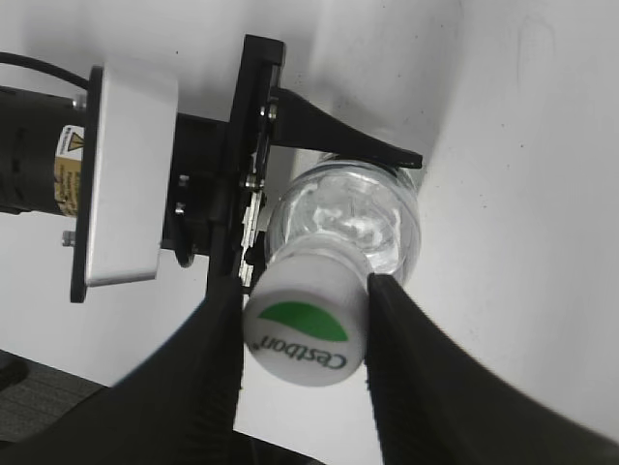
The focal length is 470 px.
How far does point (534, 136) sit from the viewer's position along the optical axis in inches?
9.98

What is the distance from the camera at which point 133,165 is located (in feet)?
0.475

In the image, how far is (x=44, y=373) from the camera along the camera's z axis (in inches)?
54.42

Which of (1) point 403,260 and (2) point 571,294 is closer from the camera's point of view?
(1) point 403,260

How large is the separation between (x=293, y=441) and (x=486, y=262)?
0.187m

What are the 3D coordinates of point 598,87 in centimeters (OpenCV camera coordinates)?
(14.4, -6.4, 24.1)

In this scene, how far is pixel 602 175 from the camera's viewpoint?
0.825 feet

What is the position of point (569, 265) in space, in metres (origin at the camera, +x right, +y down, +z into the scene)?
(0.144, 0.029, 0.267)

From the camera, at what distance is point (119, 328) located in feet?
1.135

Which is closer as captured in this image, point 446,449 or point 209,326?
point 446,449

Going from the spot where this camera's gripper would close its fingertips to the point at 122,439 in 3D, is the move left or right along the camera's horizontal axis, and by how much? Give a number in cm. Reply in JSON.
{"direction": "left", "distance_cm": 2.2}

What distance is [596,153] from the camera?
249 millimetres

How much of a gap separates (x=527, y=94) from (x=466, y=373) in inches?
8.35

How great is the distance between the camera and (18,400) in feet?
4.702

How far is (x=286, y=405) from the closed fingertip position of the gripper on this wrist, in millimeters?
238

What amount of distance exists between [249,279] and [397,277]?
0.307 feet

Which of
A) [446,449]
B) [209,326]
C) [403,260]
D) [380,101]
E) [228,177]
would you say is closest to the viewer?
[446,449]

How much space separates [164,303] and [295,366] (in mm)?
242

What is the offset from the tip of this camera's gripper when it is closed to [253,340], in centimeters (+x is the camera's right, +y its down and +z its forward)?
(-1.2, 0.4, -0.9)

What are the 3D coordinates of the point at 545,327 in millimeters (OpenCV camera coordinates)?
(136, 66, 279)

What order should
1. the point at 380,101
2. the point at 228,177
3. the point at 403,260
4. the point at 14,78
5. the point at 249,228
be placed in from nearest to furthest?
the point at 403,260 < the point at 228,177 < the point at 249,228 < the point at 380,101 < the point at 14,78

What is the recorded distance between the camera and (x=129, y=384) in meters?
0.075

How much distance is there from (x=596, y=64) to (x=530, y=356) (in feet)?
0.548

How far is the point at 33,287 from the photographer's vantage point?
0.352 meters

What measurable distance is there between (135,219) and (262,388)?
0.221m

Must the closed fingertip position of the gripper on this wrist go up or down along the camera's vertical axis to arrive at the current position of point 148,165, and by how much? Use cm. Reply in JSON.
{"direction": "up", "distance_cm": 4.1}

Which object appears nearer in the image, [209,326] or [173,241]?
[209,326]
